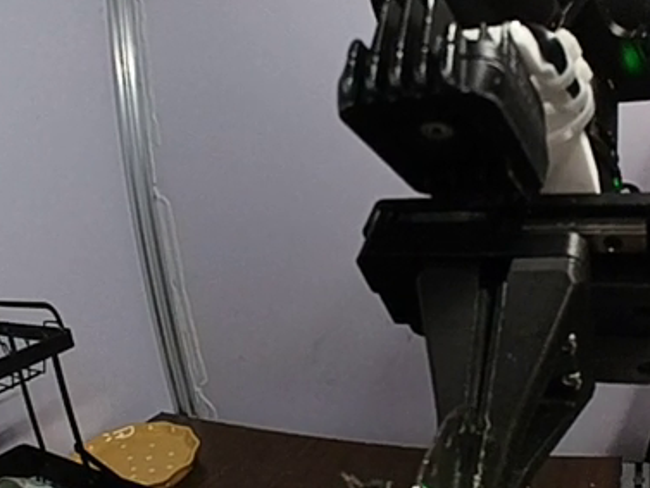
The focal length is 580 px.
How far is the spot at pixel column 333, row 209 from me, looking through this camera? That's 29.5in.
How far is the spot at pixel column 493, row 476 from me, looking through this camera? That's 5.1in.
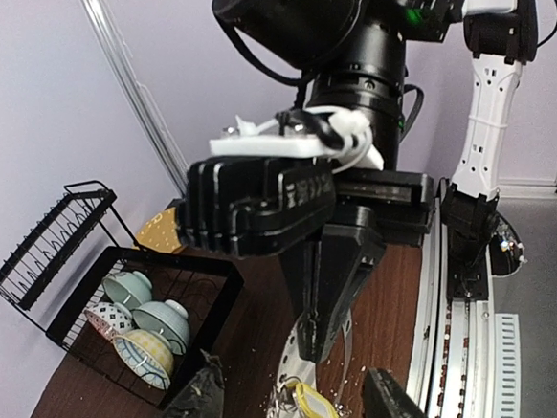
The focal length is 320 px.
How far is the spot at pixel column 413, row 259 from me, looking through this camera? That's 20.8in.
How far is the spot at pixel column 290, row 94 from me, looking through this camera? That's 25.7in.
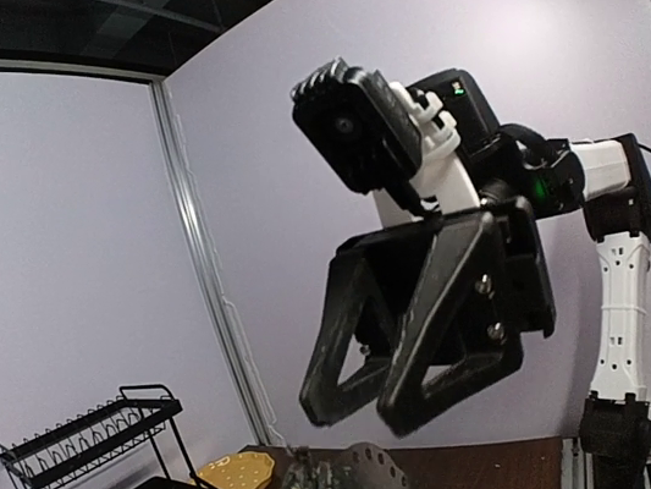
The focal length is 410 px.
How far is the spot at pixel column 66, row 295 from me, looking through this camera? That's 25.3in.
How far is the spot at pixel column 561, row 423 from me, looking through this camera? That's 22.4in.
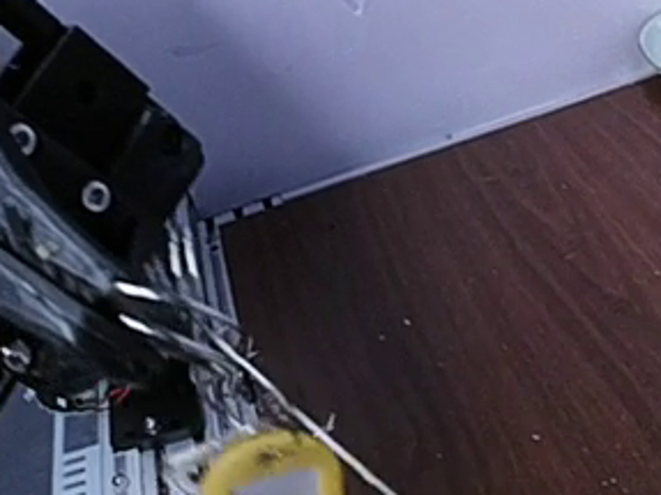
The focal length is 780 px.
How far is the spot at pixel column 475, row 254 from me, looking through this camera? That's 24.0in.
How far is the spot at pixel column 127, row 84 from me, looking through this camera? That's 7.2in.
